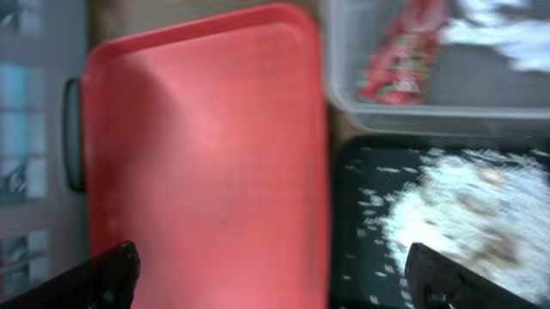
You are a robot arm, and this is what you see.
the red tray at <204, 124> lateral offset from the gripper axis:
left by 8 centimetres
sideways move to the black tray at <362, 257>:
right by 8 centimetres
the red tray at <204, 124> offset from the jaw tips along pointing direction:
22 centimetres
